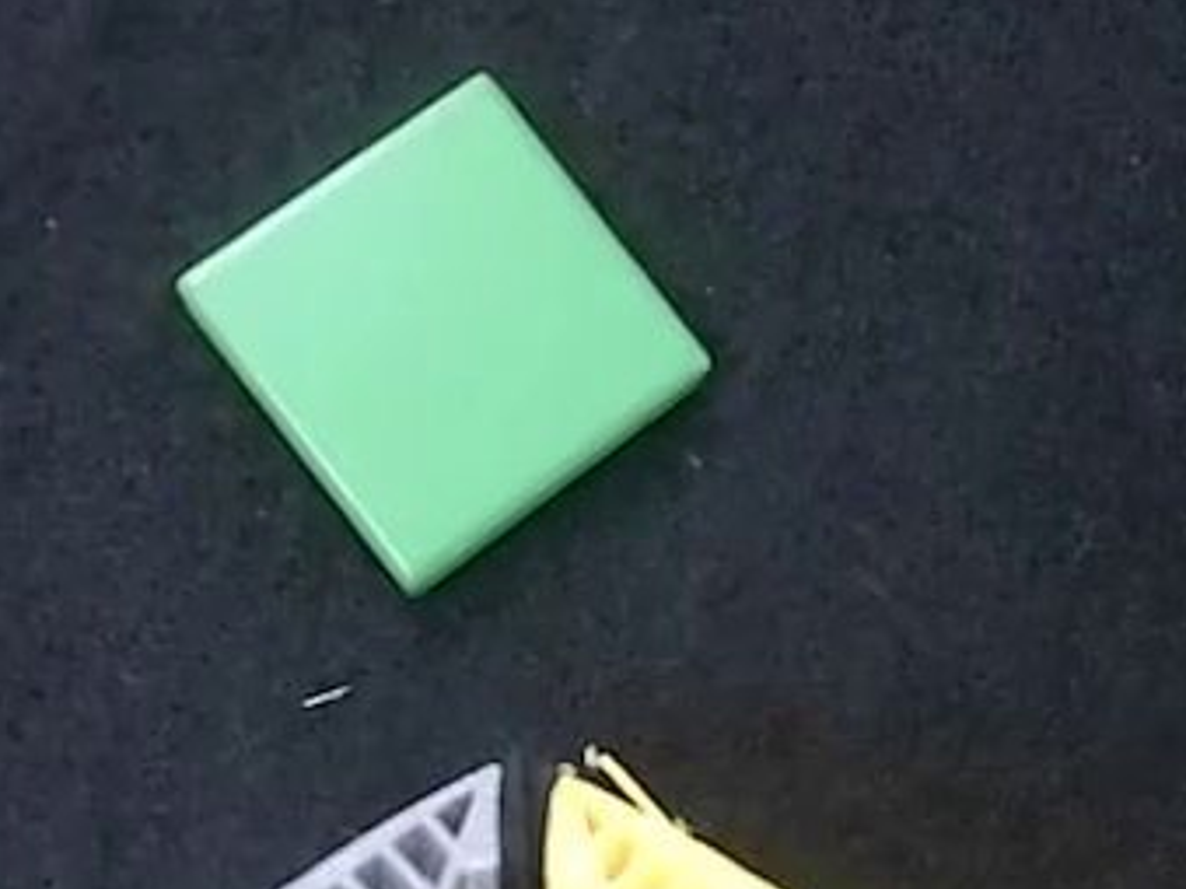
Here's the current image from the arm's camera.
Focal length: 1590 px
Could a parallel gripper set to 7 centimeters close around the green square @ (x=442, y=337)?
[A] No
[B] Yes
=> B
